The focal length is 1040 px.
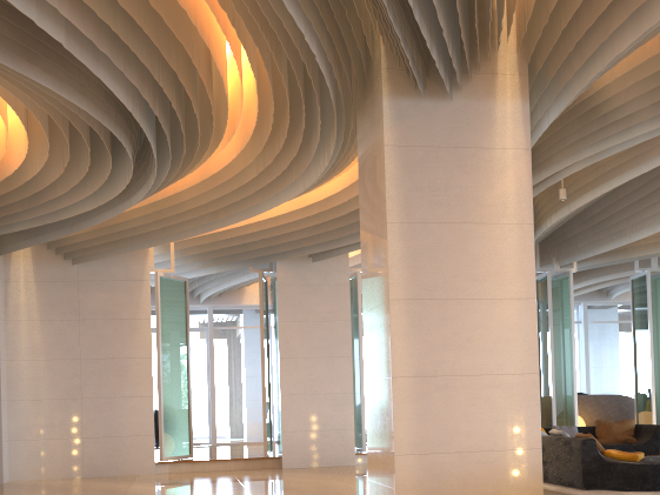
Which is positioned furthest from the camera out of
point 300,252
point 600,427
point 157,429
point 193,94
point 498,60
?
point 157,429

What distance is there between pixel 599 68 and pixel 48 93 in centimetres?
432

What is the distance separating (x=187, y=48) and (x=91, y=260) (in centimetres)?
942

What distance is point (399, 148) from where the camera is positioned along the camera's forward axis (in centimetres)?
859

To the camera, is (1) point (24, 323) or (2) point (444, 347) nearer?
(2) point (444, 347)

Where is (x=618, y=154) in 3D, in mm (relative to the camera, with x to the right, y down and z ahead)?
(3229, -1050, 11656)

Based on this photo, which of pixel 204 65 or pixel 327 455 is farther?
pixel 327 455

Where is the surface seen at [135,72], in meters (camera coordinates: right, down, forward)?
(-1.49, -1.34, 8.58)

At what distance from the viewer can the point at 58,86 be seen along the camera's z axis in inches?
333

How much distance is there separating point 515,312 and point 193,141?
182 inches

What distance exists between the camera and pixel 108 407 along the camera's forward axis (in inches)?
691

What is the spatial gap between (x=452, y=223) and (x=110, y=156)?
14.4 ft

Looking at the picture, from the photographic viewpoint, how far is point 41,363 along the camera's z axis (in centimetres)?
1752

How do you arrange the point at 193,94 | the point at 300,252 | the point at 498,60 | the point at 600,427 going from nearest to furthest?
the point at 498,60
the point at 193,94
the point at 600,427
the point at 300,252

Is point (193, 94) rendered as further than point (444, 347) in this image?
Yes

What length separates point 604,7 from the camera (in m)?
7.19

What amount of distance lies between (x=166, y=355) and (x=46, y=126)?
25.0 feet

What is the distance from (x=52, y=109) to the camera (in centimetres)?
1007

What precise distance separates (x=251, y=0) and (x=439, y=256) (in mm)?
2452

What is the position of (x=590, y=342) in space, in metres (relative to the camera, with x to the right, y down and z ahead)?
(6.76, 2.44, 26.63)

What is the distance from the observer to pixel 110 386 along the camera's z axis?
17.6m

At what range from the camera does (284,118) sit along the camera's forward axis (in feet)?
35.8

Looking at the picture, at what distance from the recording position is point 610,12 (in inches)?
292
